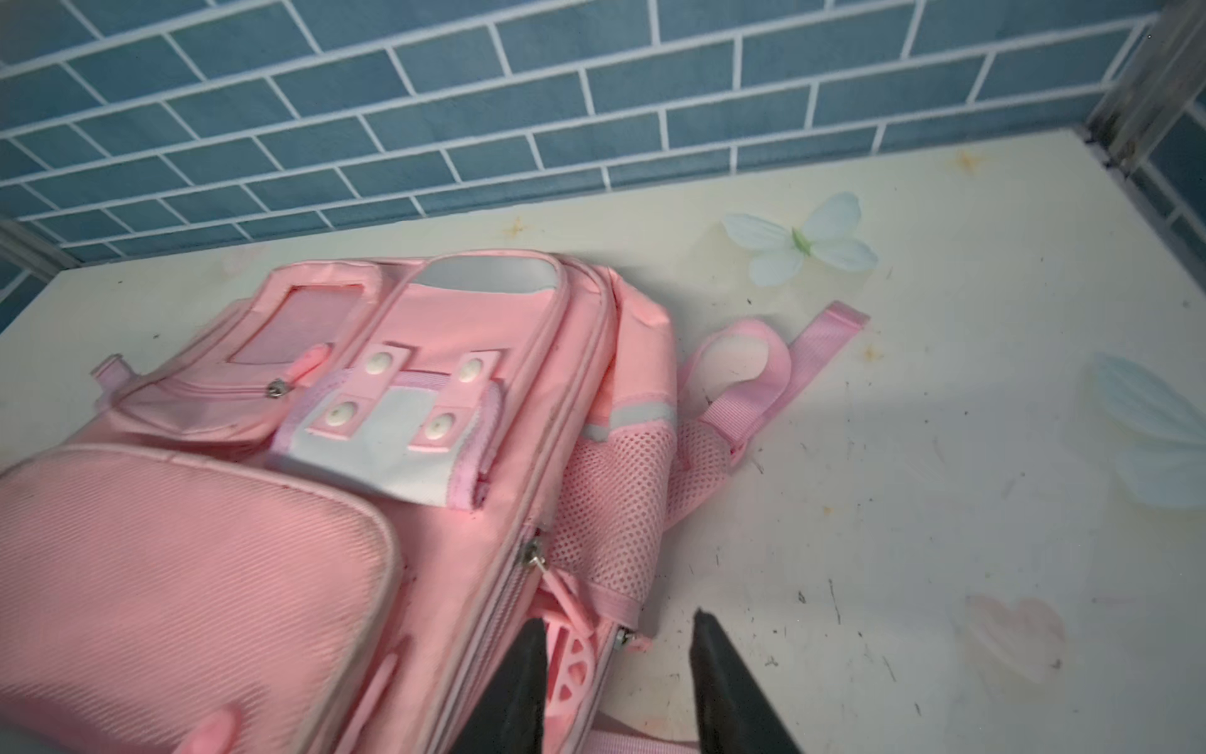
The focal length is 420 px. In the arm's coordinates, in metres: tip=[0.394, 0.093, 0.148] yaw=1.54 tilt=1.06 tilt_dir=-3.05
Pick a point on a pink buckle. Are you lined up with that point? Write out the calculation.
Pink buckle: at (458, 401)
Spot straight below the gripper: (669, 667)
Error right in the image ≈ -0.090 m
Error up in the image ≈ 0.101 m
Image right, in the arm's axes = (cos(yaw), sin(yaw)) = (cos(1.54), sin(1.54)) = (0.031, 1.000)
Image up, in the arm's axes = (-sin(yaw), cos(yaw)) = (-1.000, 0.031)
Move = error right × image right + error up × image up = -0.090 × (0.031, 1.000) + 0.101 × (-1.000, 0.031) = (-0.104, -0.087) m
Goal = tip + move = (0.394, 0.093) + (-0.104, -0.087) = (0.290, 0.006) m
Length of the move = √((-0.104)² + (-0.087)²) = 0.136 m
Lined up (within 0.02 m)? 0.136 ≥ 0.02, so no
